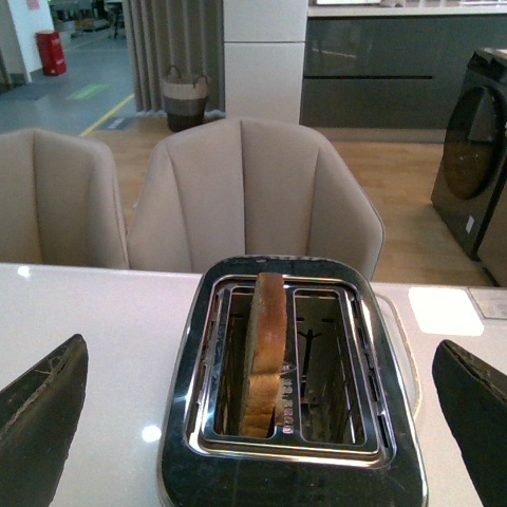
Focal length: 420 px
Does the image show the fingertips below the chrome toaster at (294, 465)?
No.

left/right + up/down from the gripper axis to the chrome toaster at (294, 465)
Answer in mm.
Move the gripper 30mm right and 144mm down.

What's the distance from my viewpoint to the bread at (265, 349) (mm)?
It's 262mm away.

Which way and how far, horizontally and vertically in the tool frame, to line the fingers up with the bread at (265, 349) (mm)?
It's 17mm right and 111mm down.

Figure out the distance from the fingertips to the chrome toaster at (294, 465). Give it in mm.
About 161mm straight-line.

